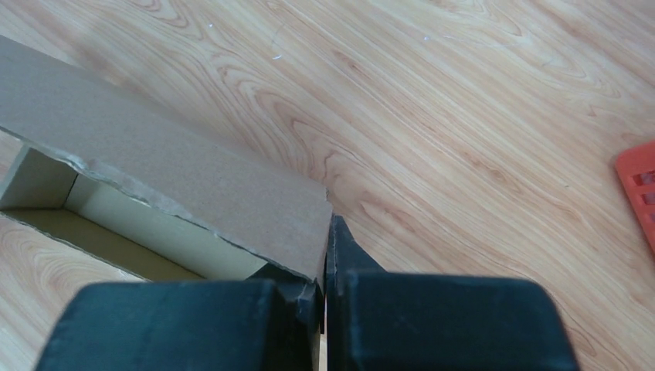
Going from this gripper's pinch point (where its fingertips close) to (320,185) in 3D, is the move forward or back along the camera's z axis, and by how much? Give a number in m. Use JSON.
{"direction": "forward", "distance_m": 0.109}

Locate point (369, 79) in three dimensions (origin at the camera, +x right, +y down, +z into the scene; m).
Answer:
(0.037, -0.086, 0.273)

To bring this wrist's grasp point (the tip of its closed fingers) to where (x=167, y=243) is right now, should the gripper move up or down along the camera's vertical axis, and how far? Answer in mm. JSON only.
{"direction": "down", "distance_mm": 20}

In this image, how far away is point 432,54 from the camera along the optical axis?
0.276 m

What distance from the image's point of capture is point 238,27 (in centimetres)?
27.9

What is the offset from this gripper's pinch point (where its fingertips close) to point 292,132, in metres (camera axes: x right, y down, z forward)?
(-0.020, -0.059, 0.118)

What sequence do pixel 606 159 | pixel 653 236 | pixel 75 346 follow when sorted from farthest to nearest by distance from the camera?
pixel 606 159
pixel 653 236
pixel 75 346

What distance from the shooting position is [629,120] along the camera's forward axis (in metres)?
0.268

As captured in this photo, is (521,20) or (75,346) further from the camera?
(521,20)

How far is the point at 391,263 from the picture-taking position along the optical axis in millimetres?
253

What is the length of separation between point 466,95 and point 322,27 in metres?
0.133

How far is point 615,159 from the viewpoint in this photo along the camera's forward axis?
263 millimetres

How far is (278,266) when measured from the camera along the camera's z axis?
0.282 feet

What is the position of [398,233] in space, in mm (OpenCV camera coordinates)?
(58, 38, 256)

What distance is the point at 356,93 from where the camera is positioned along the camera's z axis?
0.272 metres

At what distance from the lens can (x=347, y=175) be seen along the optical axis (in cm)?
26.3

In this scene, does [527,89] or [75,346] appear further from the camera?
[527,89]

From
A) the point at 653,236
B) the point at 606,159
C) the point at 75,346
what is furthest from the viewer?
the point at 606,159

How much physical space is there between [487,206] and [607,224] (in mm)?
94

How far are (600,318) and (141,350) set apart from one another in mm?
325

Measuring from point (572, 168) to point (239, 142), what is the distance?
0.268 m

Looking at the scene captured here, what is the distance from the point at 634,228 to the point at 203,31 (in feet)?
1.253

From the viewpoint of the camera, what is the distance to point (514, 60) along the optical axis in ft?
0.902

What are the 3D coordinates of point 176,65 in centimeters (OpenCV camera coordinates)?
(-12.3, -9.9, 27.5)

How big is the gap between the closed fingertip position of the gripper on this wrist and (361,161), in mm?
125

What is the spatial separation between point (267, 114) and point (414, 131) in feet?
0.392

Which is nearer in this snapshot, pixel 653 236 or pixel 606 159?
pixel 653 236
